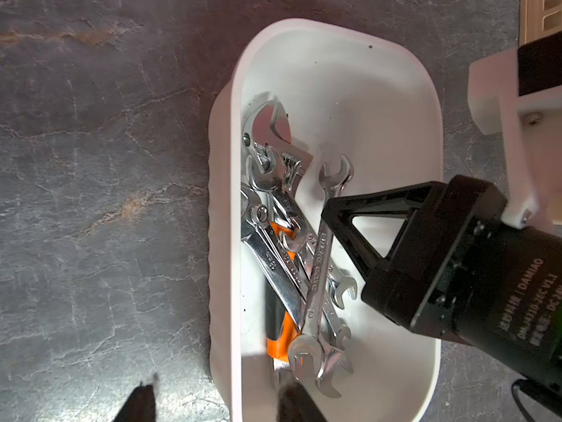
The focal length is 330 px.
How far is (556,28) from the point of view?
415 mm

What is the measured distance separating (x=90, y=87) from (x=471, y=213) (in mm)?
208

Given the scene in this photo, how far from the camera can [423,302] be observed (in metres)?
0.155

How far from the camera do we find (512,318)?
0.153 metres

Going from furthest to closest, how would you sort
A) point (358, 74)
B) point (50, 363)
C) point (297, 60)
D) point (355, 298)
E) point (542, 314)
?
point (355, 298) → point (358, 74) → point (297, 60) → point (50, 363) → point (542, 314)

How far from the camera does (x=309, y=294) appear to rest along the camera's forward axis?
249 millimetres

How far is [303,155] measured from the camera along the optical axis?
25.5 centimetres

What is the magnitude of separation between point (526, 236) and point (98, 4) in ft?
0.828

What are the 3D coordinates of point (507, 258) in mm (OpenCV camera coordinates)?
(94, 19, 162)

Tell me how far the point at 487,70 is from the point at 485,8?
26.8 centimetres

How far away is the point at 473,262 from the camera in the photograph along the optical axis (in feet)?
0.546

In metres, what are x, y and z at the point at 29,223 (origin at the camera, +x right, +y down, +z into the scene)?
(-0.145, 0.007, 0.164)

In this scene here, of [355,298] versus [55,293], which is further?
[355,298]

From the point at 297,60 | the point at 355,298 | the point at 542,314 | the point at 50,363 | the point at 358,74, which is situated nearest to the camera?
the point at 542,314

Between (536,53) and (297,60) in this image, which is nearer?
(536,53)

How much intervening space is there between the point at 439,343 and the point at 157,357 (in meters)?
0.198

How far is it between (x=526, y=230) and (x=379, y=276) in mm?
63

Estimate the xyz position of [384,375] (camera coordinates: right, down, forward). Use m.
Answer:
(0.076, 0.119, 0.273)

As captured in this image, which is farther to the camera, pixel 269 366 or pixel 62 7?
pixel 269 366

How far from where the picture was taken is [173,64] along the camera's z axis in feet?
0.695

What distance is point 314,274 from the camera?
24.7 centimetres

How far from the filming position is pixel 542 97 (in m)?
0.178
